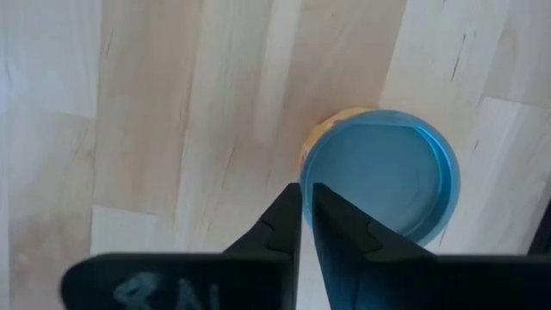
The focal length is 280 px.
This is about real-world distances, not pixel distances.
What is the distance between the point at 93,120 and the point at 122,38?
0.04 metres

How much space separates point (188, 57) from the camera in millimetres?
137

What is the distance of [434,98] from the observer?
13.5 centimetres

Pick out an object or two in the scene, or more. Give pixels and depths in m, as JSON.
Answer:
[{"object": "low can", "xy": [383, 173], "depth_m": 0.125}]

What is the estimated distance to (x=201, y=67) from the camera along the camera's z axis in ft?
0.45

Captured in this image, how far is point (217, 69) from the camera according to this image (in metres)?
0.14

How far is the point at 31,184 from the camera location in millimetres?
153

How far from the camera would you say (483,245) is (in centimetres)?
14.9

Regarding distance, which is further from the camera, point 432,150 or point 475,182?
point 475,182

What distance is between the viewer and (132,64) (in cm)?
13.8

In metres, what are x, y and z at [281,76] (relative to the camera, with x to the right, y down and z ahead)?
(0.003, -0.038, 0.136)

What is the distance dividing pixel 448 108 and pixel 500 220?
67 millimetres

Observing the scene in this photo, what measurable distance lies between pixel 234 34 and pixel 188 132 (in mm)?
54

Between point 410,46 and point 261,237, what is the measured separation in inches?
4.64

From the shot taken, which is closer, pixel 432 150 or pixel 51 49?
pixel 432 150

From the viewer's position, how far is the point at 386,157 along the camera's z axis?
12.3cm

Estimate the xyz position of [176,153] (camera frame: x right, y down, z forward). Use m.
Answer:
(-0.051, 0.000, 0.146)
